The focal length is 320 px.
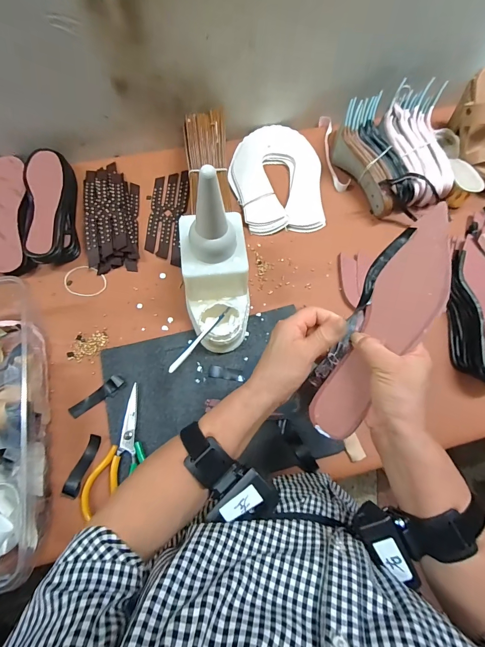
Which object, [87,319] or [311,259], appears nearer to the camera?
[87,319]

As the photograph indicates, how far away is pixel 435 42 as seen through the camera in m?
0.579

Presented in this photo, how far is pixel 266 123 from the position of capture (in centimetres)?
67.2

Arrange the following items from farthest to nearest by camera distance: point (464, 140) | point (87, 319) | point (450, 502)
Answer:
point (464, 140) → point (87, 319) → point (450, 502)

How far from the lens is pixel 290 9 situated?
512 mm

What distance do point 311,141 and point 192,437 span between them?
2.194 ft

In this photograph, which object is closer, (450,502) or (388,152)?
(450,502)

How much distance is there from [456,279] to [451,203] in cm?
20.8

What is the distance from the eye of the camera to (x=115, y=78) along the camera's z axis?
1.711 feet

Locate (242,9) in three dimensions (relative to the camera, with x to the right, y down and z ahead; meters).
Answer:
(0.000, -0.488, 0.492)

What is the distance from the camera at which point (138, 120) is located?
59.3 centimetres

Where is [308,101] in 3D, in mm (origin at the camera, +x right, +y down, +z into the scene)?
(136, -457, 652)

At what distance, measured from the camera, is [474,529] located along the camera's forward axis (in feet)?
0.872

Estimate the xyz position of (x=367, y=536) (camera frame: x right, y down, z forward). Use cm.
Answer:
(11.3, 19.2, 28.6)

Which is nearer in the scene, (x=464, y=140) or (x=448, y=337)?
(x=448, y=337)

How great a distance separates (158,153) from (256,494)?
25.78 inches

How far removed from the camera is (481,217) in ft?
2.071

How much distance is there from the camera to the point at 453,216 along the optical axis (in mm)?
652

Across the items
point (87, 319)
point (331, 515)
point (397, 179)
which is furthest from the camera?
point (397, 179)

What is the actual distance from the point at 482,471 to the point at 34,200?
5.113 ft

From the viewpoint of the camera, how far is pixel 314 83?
620 millimetres

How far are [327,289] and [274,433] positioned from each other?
0.271m

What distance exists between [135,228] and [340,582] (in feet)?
1.922
